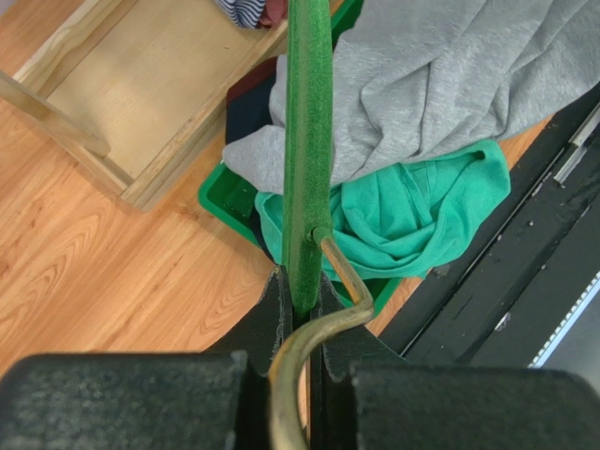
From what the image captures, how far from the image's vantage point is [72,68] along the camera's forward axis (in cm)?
56.7

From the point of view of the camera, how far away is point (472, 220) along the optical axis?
423mm

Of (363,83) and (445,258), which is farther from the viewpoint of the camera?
(445,258)

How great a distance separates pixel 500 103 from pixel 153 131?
42.1 cm

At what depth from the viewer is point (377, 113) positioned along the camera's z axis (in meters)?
0.366

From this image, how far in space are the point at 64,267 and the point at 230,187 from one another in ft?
0.812

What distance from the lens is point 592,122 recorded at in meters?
0.517

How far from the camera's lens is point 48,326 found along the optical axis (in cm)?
51.6

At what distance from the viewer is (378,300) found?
0.438 meters

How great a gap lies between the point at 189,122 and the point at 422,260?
31.8 centimetres

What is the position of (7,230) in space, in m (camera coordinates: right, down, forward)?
(-0.391, 0.008, 0.541)

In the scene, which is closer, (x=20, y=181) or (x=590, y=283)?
(x=590, y=283)

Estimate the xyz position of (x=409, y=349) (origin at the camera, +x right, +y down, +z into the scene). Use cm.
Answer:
(13.2, 15.0, 48.6)

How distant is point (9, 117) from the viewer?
570mm

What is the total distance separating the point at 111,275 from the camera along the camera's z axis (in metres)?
0.522

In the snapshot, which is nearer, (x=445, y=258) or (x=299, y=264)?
(x=299, y=264)

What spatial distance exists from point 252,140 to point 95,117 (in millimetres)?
278
